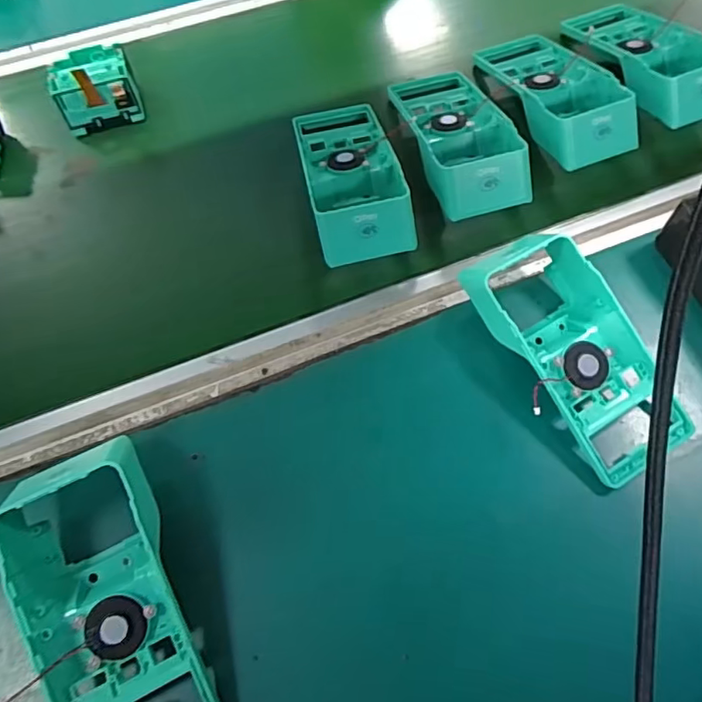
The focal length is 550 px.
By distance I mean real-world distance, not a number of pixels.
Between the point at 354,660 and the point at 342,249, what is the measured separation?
291mm

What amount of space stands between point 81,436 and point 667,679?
42.8 cm

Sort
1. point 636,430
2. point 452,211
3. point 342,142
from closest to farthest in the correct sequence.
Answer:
point 636,430, point 452,211, point 342,142

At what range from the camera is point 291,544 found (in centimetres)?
39.4

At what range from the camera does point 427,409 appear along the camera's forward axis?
42.5 centimetres

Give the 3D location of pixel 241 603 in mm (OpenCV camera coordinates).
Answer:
(-70, 162, 377)

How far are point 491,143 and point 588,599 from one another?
379 mm

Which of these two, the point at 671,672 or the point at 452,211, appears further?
the point at 452,211

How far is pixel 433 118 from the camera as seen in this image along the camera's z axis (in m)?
0.513

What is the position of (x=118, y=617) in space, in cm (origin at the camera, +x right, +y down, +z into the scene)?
(-13.7, 15.7, 34.9)

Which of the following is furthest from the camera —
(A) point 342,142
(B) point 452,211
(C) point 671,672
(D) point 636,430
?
(A) point 342,142

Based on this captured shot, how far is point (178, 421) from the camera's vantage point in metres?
0.417

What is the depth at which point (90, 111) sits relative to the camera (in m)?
0.551

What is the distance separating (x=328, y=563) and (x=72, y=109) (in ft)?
1.618

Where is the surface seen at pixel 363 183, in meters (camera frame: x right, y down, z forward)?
(0.012, -0.154, 0.494)

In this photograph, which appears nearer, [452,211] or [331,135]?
[452,211]

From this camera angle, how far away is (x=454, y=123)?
507 millimetres

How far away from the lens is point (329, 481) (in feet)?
1.351

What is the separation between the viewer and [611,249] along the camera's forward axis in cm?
45.0

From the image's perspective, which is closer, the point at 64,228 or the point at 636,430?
the point at 636,430

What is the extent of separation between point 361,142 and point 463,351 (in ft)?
0.753

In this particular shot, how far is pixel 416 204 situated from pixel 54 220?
341 millimetres

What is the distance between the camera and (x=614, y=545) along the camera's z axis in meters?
0.369
